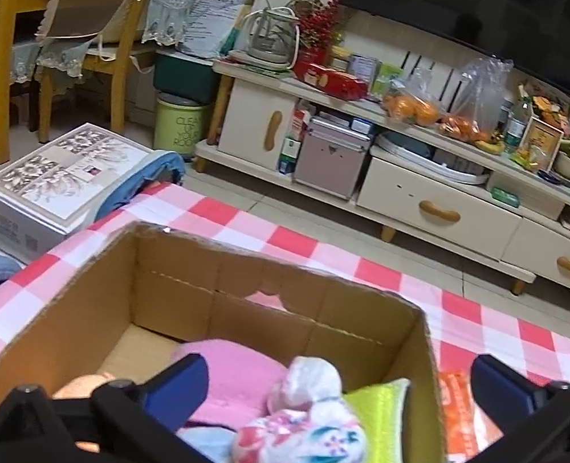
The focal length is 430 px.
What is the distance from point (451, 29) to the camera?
4.075 feet

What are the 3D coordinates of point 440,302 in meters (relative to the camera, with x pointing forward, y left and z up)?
(0.441, -0.170, -0.078)

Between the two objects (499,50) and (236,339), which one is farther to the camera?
(499,50)

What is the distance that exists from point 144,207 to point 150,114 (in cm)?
135.0

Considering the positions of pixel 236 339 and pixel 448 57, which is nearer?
pixel 236 339

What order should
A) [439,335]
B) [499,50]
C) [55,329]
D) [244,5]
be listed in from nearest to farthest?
[55,329], [439,335], [499,50], [244,5]

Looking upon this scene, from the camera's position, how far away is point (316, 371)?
0.731 ft

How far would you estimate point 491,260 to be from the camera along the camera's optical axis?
1261 millimetres

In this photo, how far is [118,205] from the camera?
0.453 m

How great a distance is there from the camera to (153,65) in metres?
1.469

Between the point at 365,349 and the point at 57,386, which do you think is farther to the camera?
the point at 365,349

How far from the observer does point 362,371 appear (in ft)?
0.934

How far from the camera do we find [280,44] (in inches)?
53.60

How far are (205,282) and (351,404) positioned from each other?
12.3 cm

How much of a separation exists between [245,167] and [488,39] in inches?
36.85

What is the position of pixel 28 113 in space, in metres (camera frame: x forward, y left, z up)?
(1.542, 1.117, 0.515)

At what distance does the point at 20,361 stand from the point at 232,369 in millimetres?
128

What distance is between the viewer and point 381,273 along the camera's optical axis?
0.464 metres

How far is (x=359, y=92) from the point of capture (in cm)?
124.5

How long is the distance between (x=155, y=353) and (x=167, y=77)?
54.42 inches

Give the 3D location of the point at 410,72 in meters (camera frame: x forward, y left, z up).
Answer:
(1.385, -0.425, 0.568)

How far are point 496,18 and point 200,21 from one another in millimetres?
1066

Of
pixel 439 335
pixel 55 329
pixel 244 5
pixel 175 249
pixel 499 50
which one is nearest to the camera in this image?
pixel 55 329
